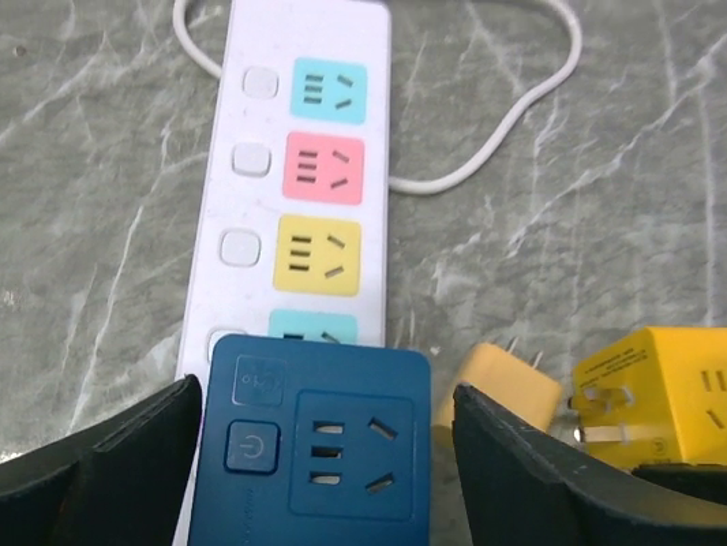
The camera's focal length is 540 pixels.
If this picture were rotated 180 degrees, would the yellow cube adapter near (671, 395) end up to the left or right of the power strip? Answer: left
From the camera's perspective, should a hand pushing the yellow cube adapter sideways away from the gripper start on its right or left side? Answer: left
